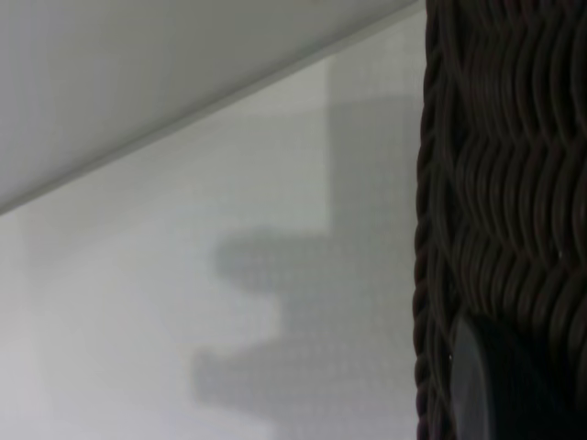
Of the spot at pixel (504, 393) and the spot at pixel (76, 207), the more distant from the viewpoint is the spot at pixel (76, 207).
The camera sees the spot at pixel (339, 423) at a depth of 30.7 cm.
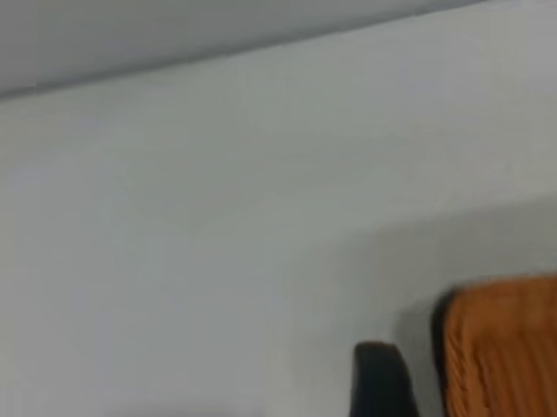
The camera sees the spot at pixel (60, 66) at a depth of 68.3 cm.
